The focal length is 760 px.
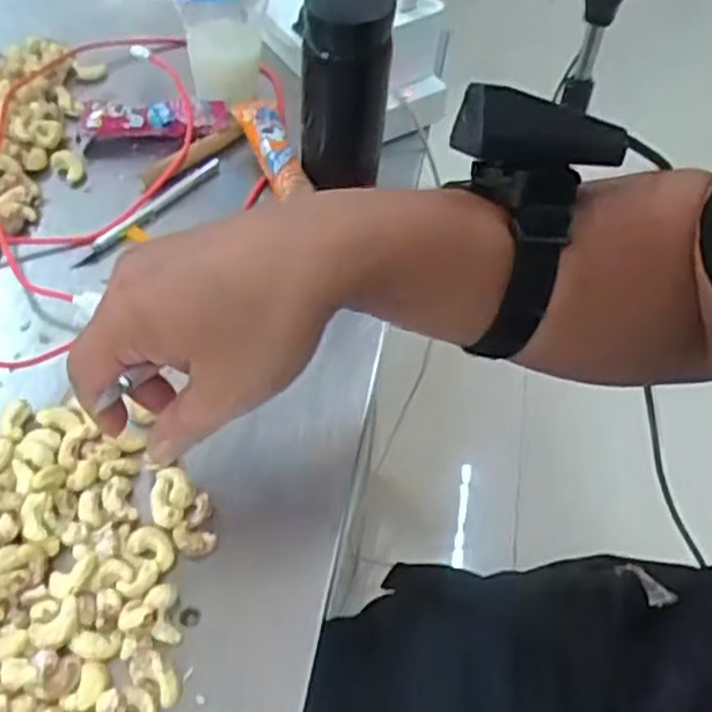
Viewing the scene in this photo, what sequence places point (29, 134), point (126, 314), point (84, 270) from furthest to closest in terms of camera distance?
point (29, 134), point (84, 270), point (126, 314)

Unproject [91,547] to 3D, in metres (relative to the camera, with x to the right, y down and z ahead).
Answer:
(-0.137, 0.099, 0.379)

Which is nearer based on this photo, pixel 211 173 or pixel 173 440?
pixel 173 440

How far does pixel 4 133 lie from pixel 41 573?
0.368 m

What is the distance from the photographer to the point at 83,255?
517 mm

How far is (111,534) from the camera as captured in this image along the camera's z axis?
0.379m

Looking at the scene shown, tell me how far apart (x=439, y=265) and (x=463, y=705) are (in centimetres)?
24.5

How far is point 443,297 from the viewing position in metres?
0.344

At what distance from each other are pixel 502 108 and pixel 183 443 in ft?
0.667

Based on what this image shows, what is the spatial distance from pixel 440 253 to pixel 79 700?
0.850 feet

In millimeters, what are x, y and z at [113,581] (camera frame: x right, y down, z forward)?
(-123, 114, 370)

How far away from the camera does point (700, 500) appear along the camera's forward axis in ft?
1.960

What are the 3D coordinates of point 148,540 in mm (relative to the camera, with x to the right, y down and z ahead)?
(-108, 96, 383)

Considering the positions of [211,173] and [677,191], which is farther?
[211,173]

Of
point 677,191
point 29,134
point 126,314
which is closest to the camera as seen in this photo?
point 126,314

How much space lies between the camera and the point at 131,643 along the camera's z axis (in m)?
0.353

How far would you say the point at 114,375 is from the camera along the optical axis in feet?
1.051

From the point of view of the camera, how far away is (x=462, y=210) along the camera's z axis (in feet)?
1.128

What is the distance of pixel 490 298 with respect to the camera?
0.351 metres

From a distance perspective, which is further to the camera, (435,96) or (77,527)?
(435,96)

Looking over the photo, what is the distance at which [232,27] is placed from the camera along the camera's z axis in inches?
24.48

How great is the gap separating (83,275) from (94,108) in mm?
147

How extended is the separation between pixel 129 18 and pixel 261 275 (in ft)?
1.849
